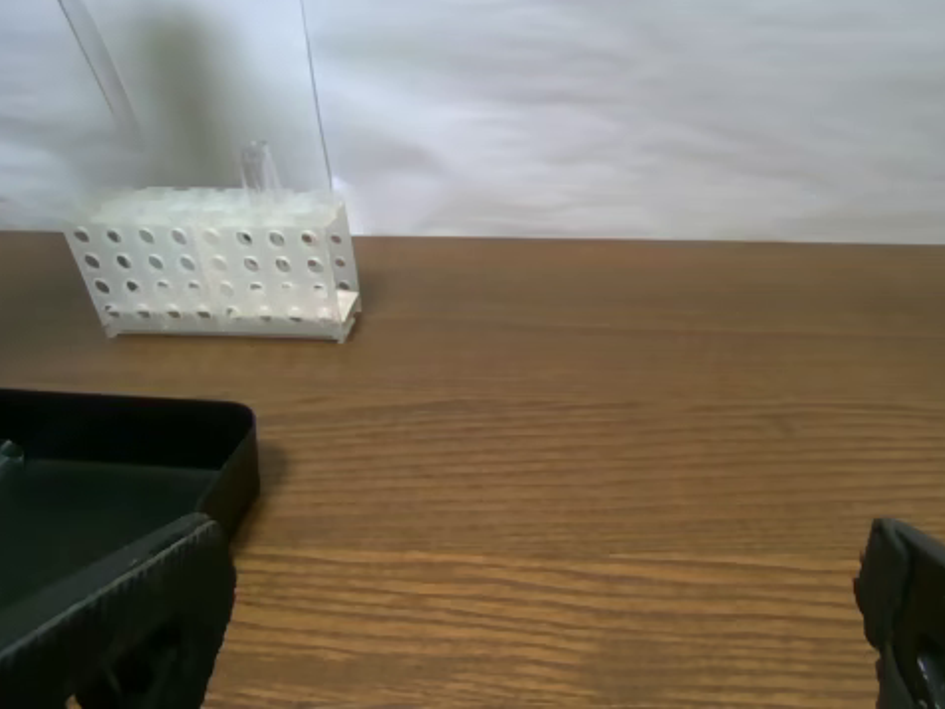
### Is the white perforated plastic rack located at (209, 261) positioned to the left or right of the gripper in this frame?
I'd say left.

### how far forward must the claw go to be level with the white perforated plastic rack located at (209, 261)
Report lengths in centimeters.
32.3 centimeters along the approach axis.

